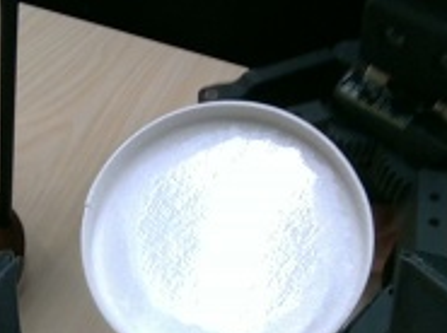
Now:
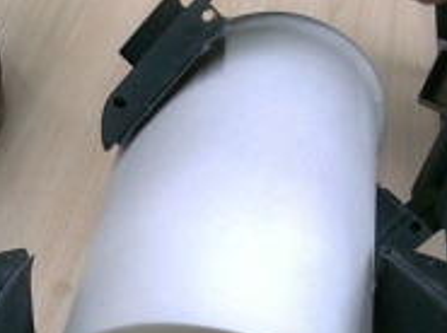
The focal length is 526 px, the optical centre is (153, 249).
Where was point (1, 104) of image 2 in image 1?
[24, 273]
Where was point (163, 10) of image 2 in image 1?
moved
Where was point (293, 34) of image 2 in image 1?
moved
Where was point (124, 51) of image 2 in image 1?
moved
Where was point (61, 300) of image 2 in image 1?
out of view
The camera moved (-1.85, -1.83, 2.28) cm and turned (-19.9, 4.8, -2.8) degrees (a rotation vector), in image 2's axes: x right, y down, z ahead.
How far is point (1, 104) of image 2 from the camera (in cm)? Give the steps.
In image 1: (24, 273)
Lens distortion: small
Without the rotation = (24, 273) rotated by (19.9, -4.8, 2.8) degrees = (-28, 75)
Disparity in x = -28 - 1 = -29 px
Pixels from centre = -28 - 153 = -181 px
Depth = (focal length × move right - pixels from centre × move ahead) / disparity = (526 × (-1.85) - (-181) × 2.28) / (-29) = (-973.1 - (-412.68)) / (-29) = -560.42 / (-29) = 19.3 cm
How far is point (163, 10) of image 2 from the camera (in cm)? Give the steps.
In image 1: it moved, so can't triangulate
Depth ≈ 11.5 cm
